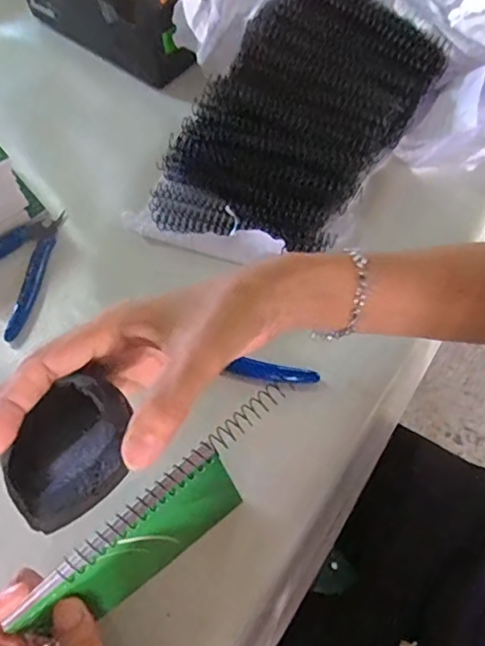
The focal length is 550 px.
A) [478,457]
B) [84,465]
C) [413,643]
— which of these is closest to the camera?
[84,465]

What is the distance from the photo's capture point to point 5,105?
533mm

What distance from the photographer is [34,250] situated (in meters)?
0.461

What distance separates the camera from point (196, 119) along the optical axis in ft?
1.602

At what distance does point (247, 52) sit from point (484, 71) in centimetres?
20.4

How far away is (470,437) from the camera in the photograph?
1.179 metres

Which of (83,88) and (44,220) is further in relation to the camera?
(83,88)

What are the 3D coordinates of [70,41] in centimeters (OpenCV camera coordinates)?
(-17.9, -29.3, 56.7)

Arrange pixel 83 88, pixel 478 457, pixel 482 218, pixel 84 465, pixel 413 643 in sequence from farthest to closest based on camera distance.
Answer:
1. pixel 478 457
2. pixel 83 88
3. pixel 482 218
4. pixel 413 643
5. pixel 84 465

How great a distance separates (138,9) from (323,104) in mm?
189

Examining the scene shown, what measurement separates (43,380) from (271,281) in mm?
123

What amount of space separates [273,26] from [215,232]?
7.73 inches

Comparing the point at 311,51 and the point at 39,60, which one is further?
the point at 39,60

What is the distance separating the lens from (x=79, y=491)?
25.1 cm

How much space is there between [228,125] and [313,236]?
124mm

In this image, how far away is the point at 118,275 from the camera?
44.7 cm

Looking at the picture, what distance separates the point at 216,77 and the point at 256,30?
0.054m

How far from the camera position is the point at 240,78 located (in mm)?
482

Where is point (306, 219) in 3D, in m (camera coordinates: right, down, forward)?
(0.052, -0.085, 0.450)

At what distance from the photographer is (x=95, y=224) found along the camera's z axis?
477mm

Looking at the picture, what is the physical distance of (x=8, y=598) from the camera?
276 millimetres

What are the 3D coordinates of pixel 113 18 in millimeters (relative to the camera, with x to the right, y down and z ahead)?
(-121, -284, 509)

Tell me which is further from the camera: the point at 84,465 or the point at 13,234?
the point at 13,234
